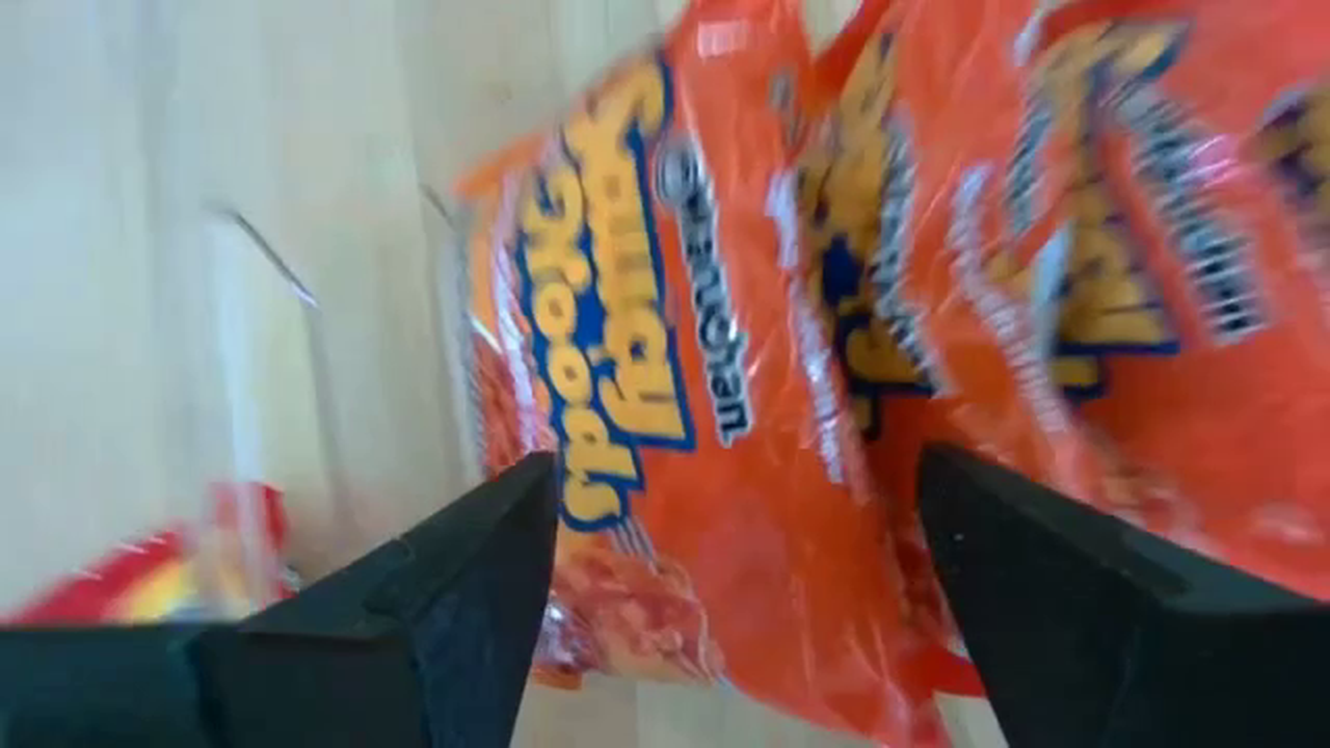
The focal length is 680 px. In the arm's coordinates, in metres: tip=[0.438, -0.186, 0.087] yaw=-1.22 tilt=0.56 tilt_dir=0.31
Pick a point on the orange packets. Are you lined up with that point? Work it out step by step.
Orange packets: pixel (707, 395)
Spot straight below the gripper: (727, 488)
Offset right in the picture: about -0.003 m
Offset up in the picture: about 0.015 m
Picture right, in the arm's axes = (cos(yaw), sin(yaw)) = (cos(-1.22), sin(-1.22)) = (0.344, -0.939)
Picture up, in the arm's axes = (-sin(yaw), cos(yaw)) = (0.939, 0.344)
Move = offset right * picture right + offset up * picture up = -0.003 * (0.344, -0.939) + 0.015 * (0.939, 0.344) = (0.013, 0.008) m
Goal = tip + move = (0.438, -0.186) + (0.013, 0.008) = (0.451, -0.178) m
Distance to move = sqrt(0.013^2 + 0.008^2) = 0.015 m
Lined up (within 0.02 m)? 0.015 < 0.02, so yes
